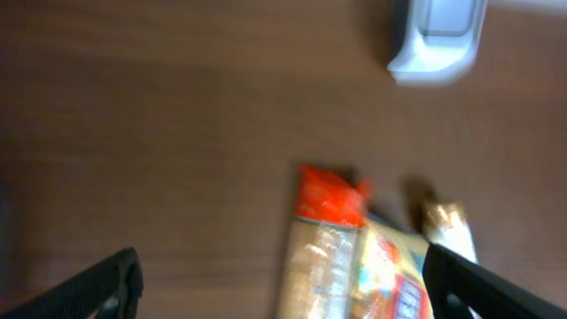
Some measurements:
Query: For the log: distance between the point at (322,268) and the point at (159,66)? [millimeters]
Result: ~317 mm
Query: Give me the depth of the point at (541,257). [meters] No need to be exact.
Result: ~0.44 m
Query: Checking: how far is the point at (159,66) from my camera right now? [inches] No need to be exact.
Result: ~14 in
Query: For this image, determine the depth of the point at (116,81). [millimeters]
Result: ~346 mm
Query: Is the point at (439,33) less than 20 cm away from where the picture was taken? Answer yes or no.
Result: No
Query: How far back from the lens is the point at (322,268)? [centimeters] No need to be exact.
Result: ~34 cm
